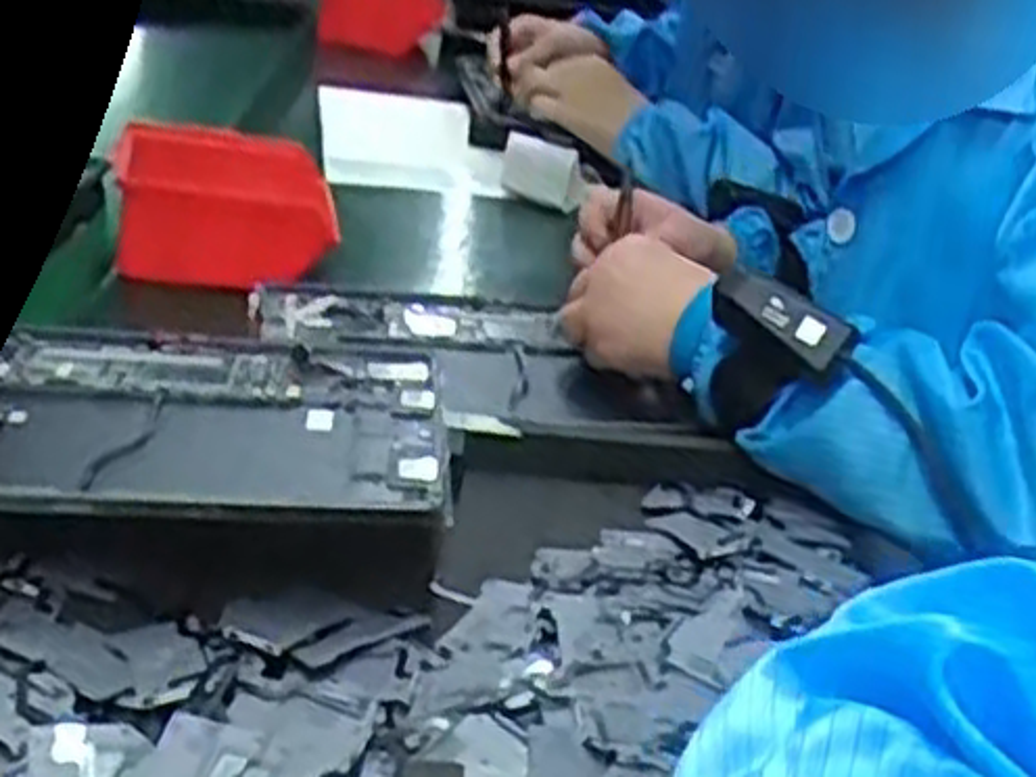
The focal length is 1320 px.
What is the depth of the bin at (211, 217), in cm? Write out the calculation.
Edges: (120, 208), (336, 208)
Actual size ≈ 13.5 cm
Size in the image = 336 − 120 = 216 px
Distance = focal length × actual size / size in the image = 1320 × 13.5 / 216 = 82.5 cm
